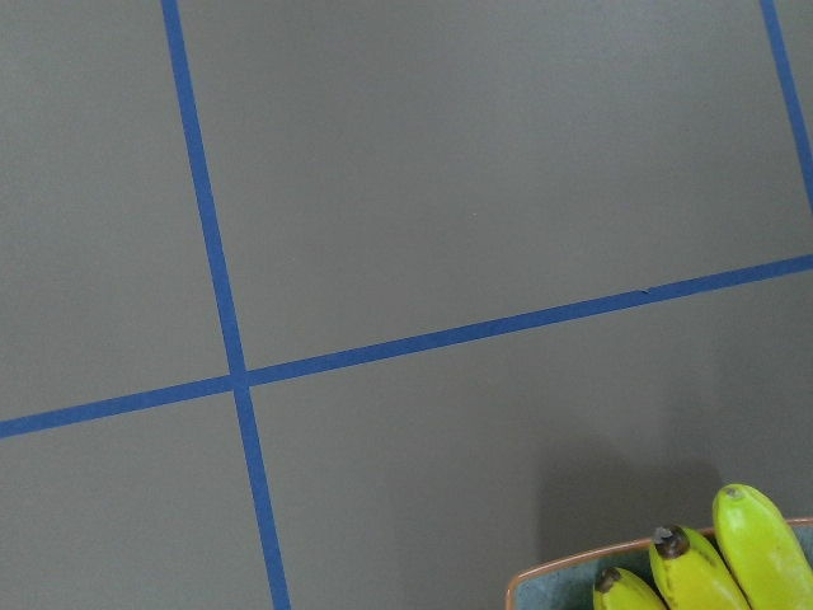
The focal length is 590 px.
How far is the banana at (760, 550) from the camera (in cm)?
29.9
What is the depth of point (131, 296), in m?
0.371
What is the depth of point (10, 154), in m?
0.372
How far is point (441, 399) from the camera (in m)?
0.379
